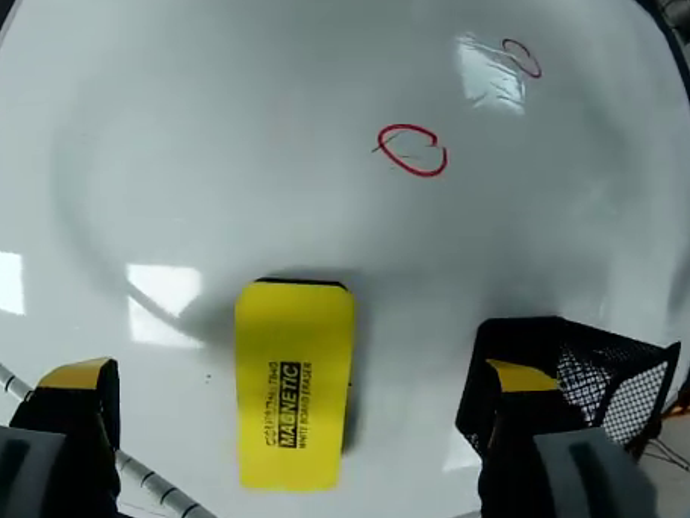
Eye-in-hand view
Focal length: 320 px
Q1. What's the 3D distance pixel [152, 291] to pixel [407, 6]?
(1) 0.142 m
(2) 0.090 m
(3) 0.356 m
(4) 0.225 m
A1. 4

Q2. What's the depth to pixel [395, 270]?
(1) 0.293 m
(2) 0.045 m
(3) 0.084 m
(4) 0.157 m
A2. 4

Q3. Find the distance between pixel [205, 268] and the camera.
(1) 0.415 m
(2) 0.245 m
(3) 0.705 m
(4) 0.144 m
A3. 4

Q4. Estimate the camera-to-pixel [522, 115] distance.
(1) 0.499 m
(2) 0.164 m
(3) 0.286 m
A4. 2

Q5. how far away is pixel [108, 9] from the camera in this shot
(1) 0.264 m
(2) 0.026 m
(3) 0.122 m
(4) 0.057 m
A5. 3

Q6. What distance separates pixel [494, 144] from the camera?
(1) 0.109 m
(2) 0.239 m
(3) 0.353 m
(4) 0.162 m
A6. 4

